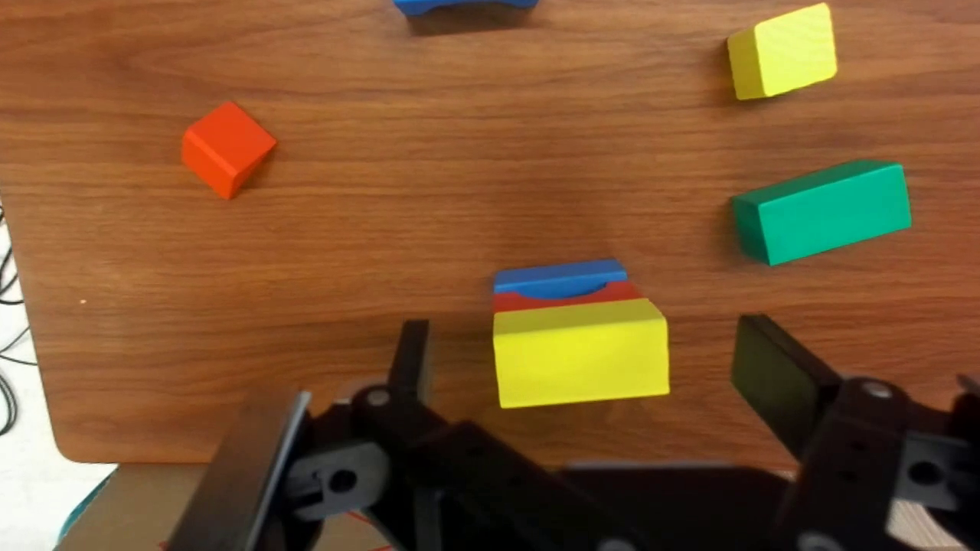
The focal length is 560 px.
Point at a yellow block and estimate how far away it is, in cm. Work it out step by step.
Pixel: (582, 363)
Opposite edges: (495, 361), (666, 345)
Size in the image = sqrt((666 - 495)^2 + (361 - 345)^2) = 172 px
Physical size: about 5.8 cm
Distance from the camera = focal length * physical size / size in the image = 560 * 5.8 / 172 = 18.9 cm
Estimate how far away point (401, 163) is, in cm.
27.0
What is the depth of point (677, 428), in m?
0.297
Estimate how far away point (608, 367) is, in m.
0.192
